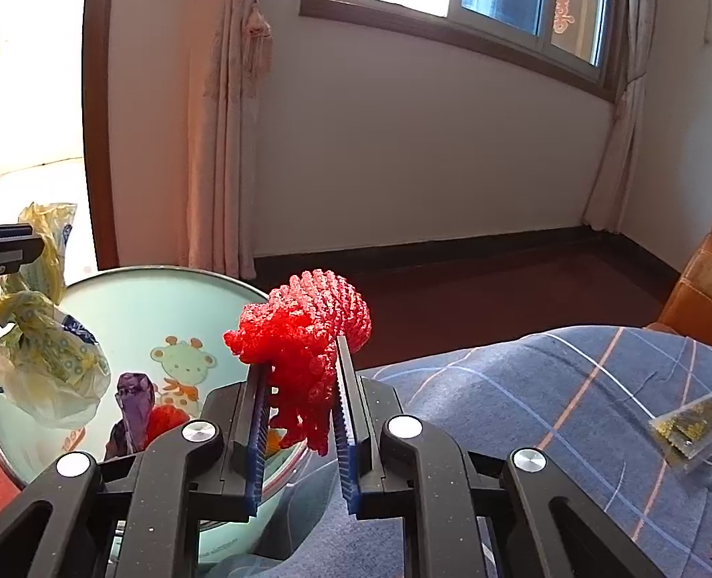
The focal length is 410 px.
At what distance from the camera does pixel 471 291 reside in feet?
5.209

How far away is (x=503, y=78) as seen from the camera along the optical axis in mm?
1359

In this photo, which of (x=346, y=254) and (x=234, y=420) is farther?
(x=346, y=254)

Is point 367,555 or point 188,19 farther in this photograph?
point 188,19

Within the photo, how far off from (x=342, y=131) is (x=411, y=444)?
47.62 inches

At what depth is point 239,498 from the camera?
0.066 meters

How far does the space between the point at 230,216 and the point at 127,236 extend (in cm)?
32.0

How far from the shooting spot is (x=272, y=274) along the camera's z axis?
131.8 cm

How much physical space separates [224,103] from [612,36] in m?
2.109

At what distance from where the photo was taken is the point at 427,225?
158.1 centimetres

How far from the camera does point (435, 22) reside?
1109 millimetres

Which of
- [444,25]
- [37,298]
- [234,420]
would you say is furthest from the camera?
[444,25]

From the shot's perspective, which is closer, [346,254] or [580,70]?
[346,254]

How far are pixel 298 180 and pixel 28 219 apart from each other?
105.3 cm

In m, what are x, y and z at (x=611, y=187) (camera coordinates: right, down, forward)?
(1.486, -0.524, 1.984)

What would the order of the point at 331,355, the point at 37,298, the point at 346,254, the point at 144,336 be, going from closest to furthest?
the point at 331,355
the point at 37,298
the point at 144,336
the point at 346,254

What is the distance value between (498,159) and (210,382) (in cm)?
153.8

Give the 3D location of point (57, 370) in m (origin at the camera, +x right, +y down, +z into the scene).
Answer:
(-0.147, 0.045, 0.165)

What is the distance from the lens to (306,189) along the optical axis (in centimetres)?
123.2

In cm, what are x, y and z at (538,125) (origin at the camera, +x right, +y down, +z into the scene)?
(82.1, -68.4, 158.1)

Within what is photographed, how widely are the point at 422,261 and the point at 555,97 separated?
0.975 metres

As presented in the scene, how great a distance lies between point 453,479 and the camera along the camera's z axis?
0.067m

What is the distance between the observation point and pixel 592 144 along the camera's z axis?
186.0cm
